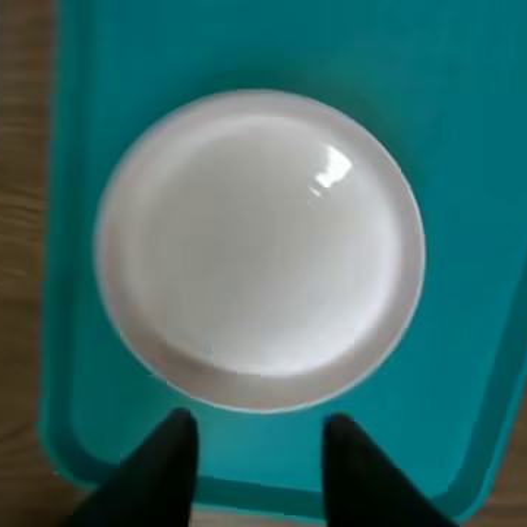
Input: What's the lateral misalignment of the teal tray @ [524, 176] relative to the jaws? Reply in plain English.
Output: Seen from the wrist camera, the teal tray is offset from the fingertips by 15.7 centimeters right.
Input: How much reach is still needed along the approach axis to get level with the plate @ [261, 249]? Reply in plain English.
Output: Along the tool axis, the plate sits beyond the tool tip by 19.2 centimeters.
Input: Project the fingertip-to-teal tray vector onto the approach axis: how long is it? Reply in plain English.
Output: The along-axis distance from the fingertips to the teal tray works out to 20.6 centimeters.
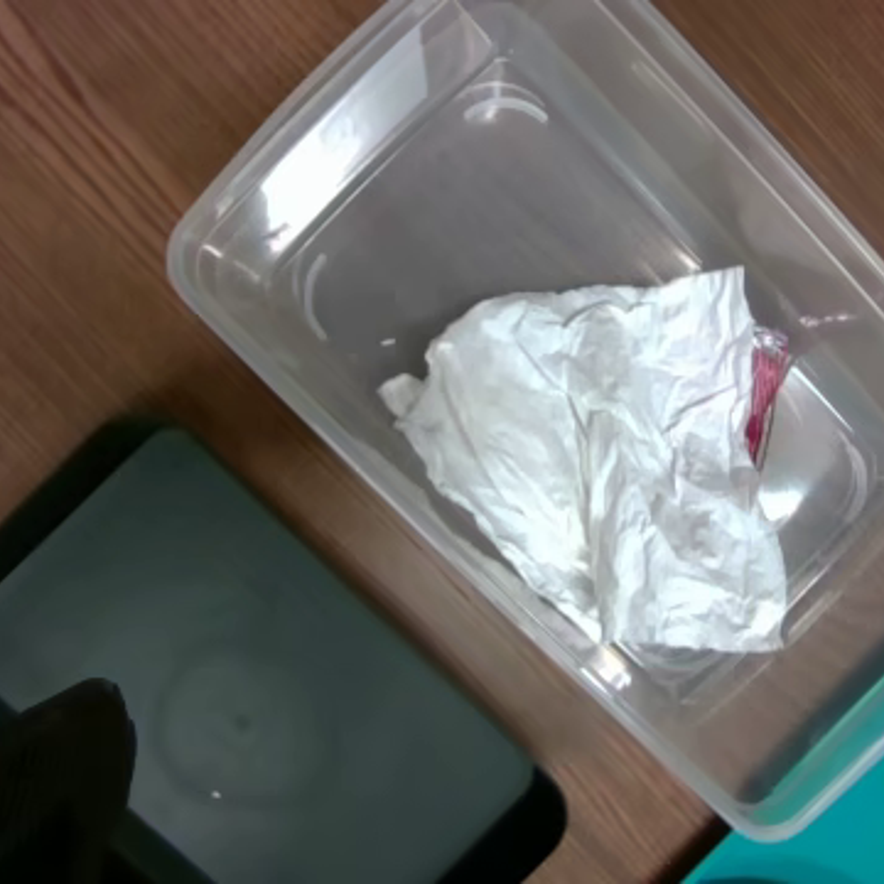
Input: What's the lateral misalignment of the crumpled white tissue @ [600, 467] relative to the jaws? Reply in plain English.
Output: Seen from the wrist camera, the crumpled white tissue @ [600, 467] is offset from the fingertips by 3.5 centimeters right.
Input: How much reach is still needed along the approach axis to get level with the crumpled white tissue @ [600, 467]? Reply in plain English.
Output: Along the tool axis, the crumpled white tissue @ [600, 467] sits beyond the tool tip by 22.4 centimeters.
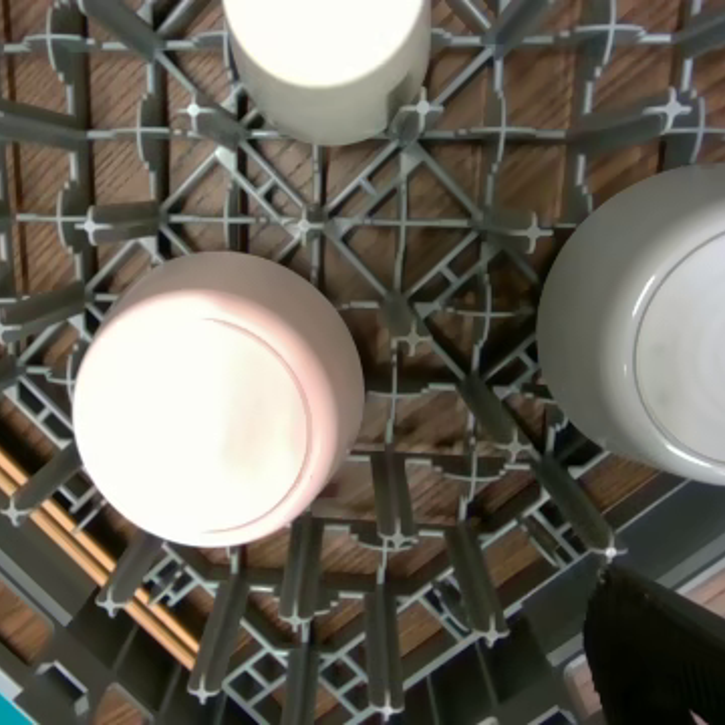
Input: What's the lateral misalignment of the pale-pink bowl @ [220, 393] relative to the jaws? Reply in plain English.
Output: Seen from the wrist camera, the pale-pink bowl is offset from the fingertips by 1.9 centimeters left.
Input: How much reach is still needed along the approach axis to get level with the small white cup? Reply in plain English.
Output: Along the tool axis, the small white cup sits beyond the tool tip by 13.0 centimeters.
